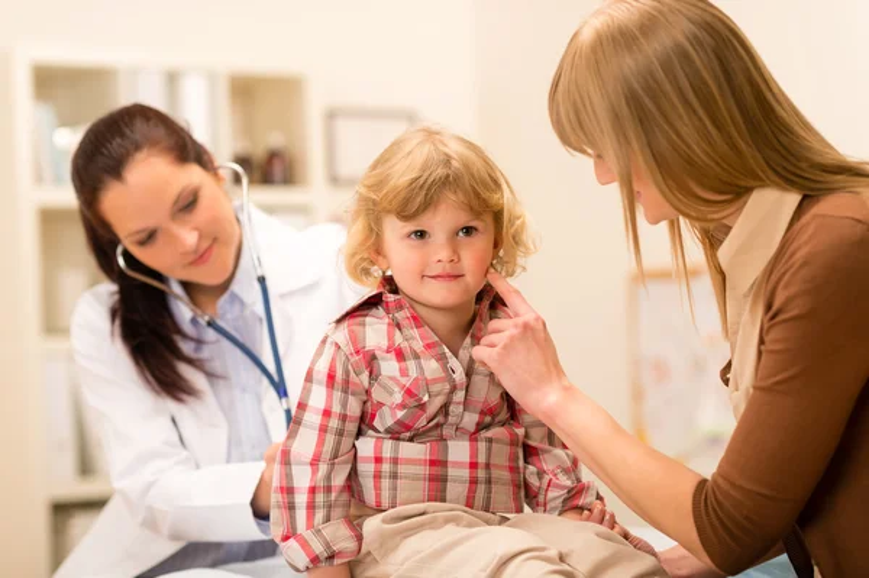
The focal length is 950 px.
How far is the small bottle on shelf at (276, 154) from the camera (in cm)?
337.1
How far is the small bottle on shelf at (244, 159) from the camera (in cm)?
336.7
